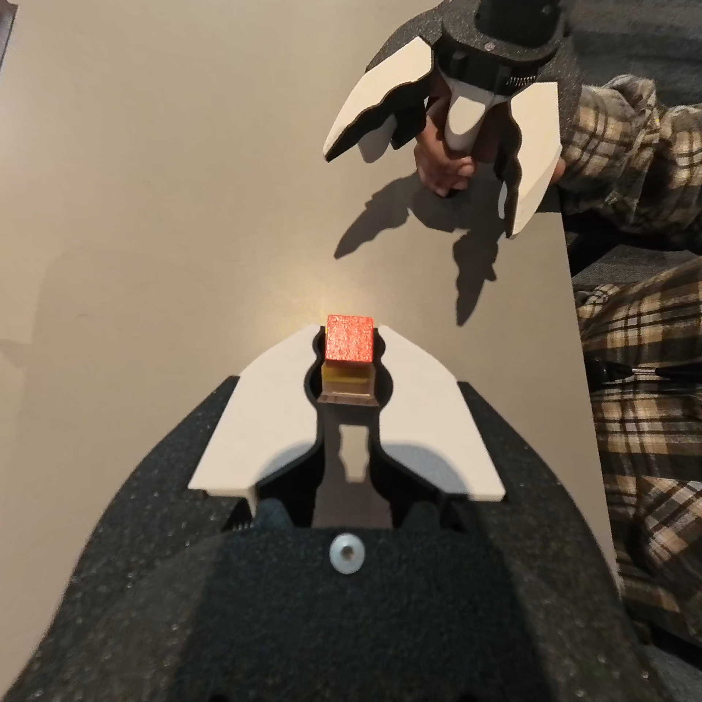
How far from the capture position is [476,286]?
282mm

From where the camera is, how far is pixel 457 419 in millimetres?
80

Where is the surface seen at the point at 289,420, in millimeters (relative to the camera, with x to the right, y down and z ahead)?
(-17, 18, 79)

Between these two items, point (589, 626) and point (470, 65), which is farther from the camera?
point (470, 65)

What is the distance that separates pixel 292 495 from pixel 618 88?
40.2 cm

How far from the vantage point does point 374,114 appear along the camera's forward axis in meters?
0.186

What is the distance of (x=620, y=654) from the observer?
0.043 metres

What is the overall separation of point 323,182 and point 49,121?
0.914 feet

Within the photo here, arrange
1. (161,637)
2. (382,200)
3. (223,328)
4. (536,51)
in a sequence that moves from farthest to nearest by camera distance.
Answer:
(382,200) → (223,328) → (536,51) → (161,637)

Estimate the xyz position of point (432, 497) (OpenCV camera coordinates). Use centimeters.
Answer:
(1.8, 3.2, 6.4)

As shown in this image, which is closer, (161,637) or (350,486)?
(161,637)

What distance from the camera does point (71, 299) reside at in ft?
0.854

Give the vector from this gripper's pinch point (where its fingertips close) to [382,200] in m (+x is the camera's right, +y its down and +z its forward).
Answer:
(0.032, -0.141, 0.152)

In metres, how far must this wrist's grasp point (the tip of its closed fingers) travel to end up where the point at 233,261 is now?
0.186

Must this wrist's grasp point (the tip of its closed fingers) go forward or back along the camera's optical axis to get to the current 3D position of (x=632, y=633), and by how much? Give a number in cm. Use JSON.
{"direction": "back", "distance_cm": 9.8}

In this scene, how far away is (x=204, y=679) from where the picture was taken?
0.037 meters

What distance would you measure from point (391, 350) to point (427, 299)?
0.185 m

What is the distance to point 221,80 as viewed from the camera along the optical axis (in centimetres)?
31.3

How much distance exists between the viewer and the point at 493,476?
0.067 m

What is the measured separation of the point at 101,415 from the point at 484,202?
0.404 meters

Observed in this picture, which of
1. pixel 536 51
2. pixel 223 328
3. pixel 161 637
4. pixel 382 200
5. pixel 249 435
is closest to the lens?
pixel 161 637

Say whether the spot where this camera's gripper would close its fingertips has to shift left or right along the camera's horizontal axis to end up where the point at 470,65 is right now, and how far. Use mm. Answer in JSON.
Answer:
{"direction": "right", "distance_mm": 76}

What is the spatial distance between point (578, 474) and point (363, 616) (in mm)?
294

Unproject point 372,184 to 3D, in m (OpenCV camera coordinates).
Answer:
(0.022, -0.169, 0.298)

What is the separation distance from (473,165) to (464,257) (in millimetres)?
80

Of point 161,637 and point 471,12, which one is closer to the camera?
point 161,637

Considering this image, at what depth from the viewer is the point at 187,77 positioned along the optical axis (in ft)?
1.023
